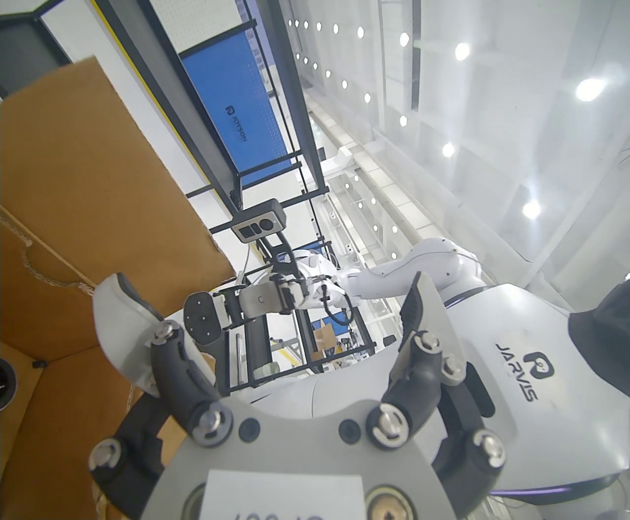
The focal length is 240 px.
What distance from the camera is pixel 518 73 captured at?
2.755 meters

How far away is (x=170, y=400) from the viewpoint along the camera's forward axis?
63 millimetres

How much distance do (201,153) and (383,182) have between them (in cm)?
561.2

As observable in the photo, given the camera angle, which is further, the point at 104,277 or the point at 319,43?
the point at 319,43

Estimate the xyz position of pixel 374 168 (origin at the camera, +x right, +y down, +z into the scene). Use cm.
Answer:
(179.4, -234.4, 573.1)

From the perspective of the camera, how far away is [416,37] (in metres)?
3.673

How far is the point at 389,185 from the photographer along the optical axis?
5537 millimetres

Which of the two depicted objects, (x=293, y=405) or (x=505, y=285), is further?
(x=293, y=405)

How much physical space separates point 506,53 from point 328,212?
4.032m

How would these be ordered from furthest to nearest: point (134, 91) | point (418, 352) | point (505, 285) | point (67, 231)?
point (134, 91) > point (505, 285) > point (67, 231) > point (418, 352)

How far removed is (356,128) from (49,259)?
6810 mm

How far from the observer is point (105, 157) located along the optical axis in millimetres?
201

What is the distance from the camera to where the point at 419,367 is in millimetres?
70

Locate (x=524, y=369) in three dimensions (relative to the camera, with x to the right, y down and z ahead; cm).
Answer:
(27.3, 12.8, 26.9)

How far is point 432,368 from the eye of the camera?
0.070 metres

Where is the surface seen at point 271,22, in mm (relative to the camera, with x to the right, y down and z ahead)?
(-69, -567, 519)

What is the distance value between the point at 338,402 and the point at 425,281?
1.256ft

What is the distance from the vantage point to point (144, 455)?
0.228 feet

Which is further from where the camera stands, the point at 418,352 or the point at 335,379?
the point at 335,379

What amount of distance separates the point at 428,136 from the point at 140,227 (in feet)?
18.254

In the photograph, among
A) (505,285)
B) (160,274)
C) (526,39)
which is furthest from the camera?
(526,39)

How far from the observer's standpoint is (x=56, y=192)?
0.182 meters

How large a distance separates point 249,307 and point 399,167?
594.4cm
